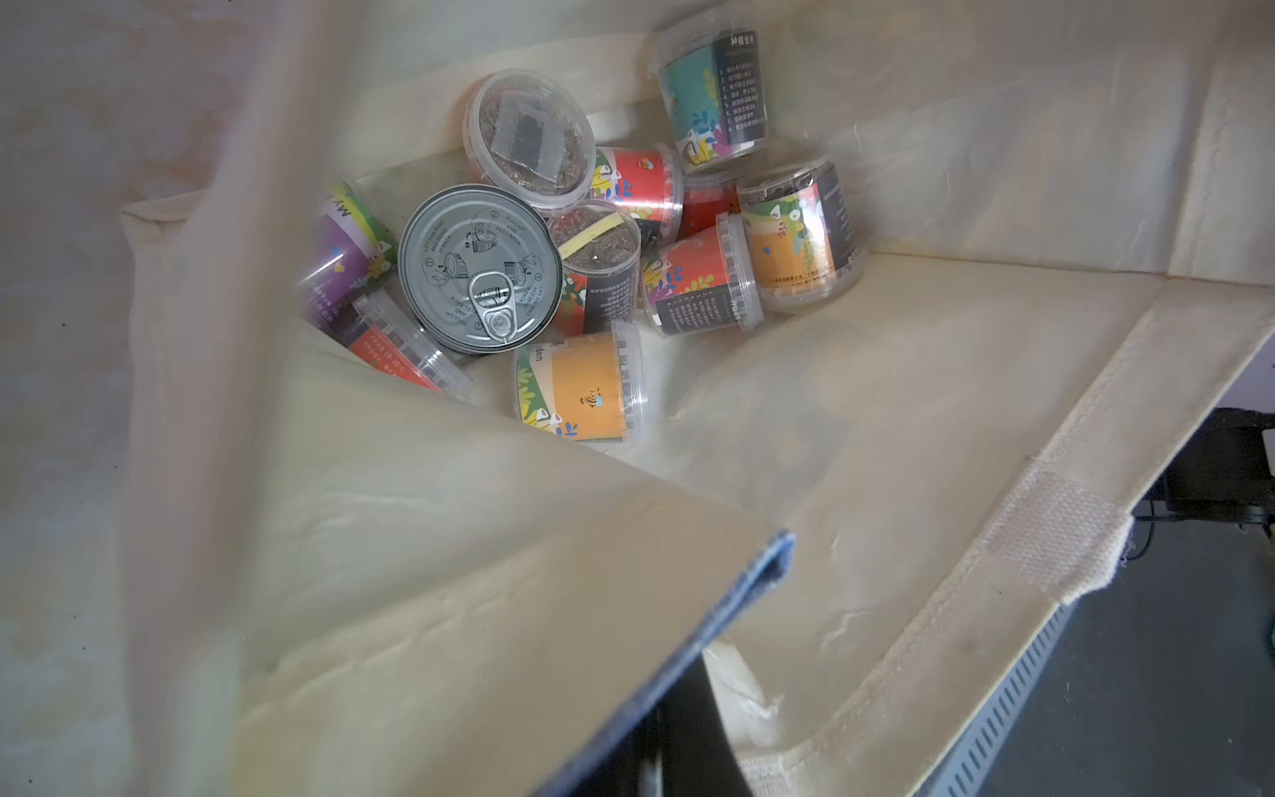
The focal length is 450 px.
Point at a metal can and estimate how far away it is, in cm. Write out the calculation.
Position in the image: (480, 264)
Opposite edges: (407, 299), (550, 239)
Size in pixels = sqrt((550 - 407)^2 + (299 - 239)^2) = 155 px
Actual size: about 7.2 cm
Distance = focal length * actual size / size in pixels = 450 * 7.2 / 155 = 20.9 cm
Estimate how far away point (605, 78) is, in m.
0.27
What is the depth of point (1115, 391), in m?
0.16
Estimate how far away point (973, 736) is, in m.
0.37
